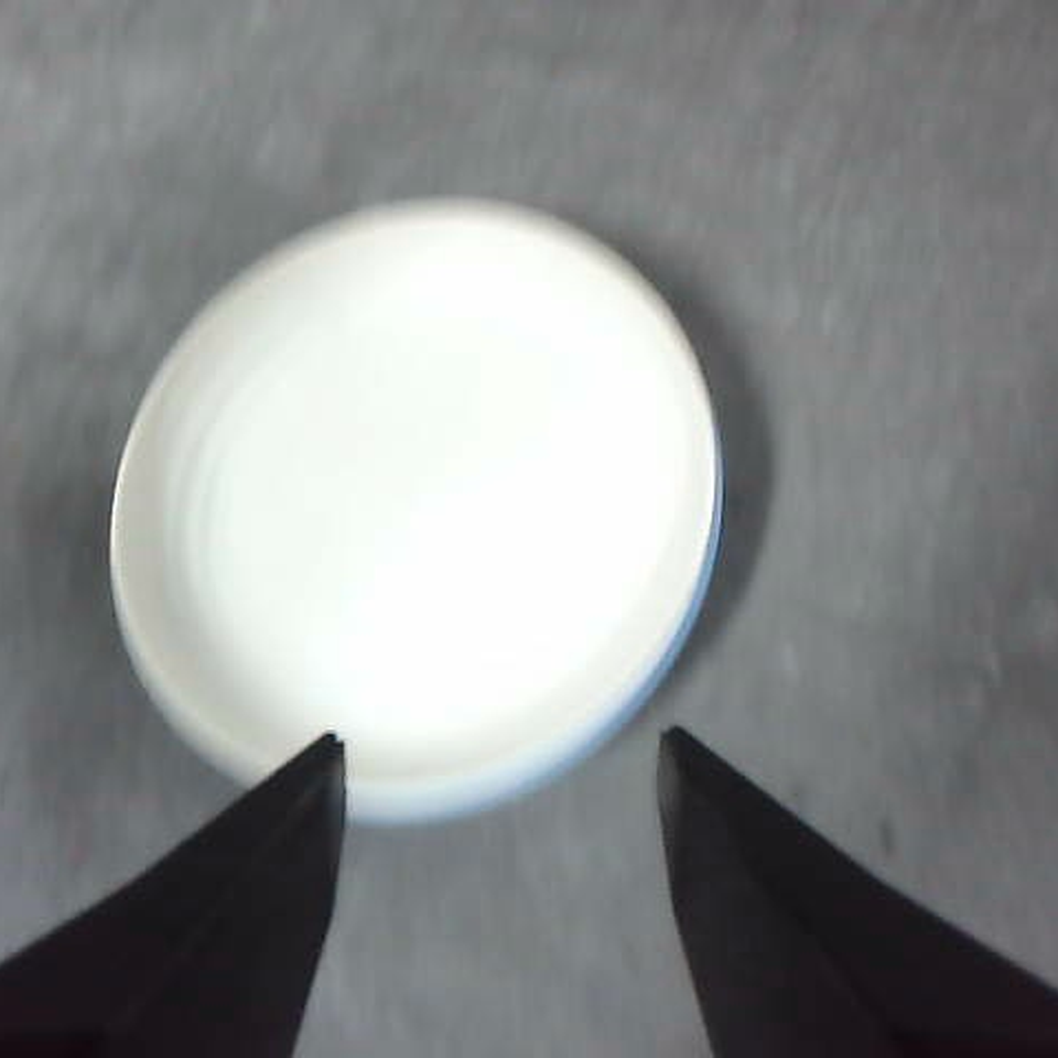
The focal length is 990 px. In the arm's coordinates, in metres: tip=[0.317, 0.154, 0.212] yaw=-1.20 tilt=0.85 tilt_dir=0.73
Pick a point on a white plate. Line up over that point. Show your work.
White plate: pixel (417, 497)
Spot straight below the gripper: (730, 875)
Offset right in the picture ≈ -0.094 m
Offset up in the picture ≈ 0.123 m
Picture right, in the arm's axes = (cos(yaw), sin(yaw)) = (cos(-1.20), sin(-1.20)) = (0.362, -0.932)
Picture up, in the arm's axes = (-sin(yaw), cos(yaw)) = (0.932, 0.362)
Move = offset right · picture right + offset up · picture up = -0.094 · (0.362, -0.932) + 0.123 · (0.932, 0.362) = (0.081, 0.132) m
Target = tip + move = (0.317, 0.154) + (0.081, 0.132) = (0.398, 0.286) m
Distance to move = √(0.081² + 0.132²) = 0.155 m
Lined up before the move (within 0.02 m)? 0.155 ≥ 0.02, so no
